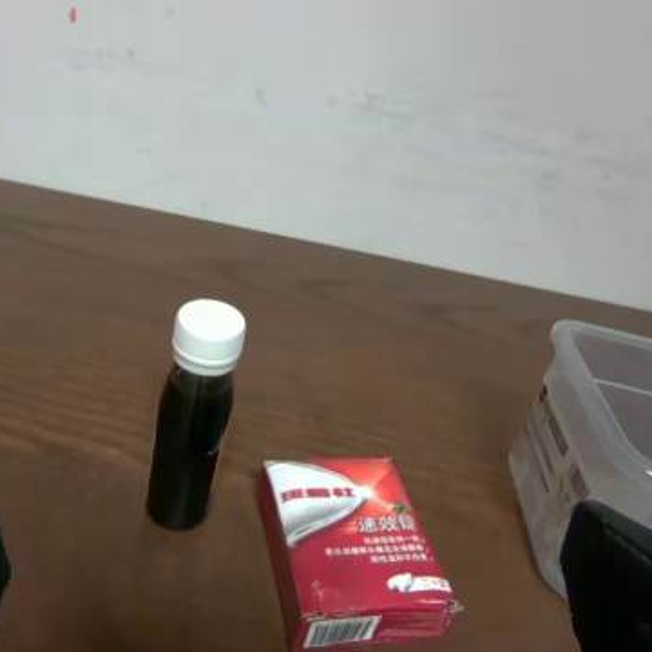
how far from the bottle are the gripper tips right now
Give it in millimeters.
158 millimeters
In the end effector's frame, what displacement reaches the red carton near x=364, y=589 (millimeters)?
40 millimeters to the right; 133 millimeters down; 100 millimeters forward
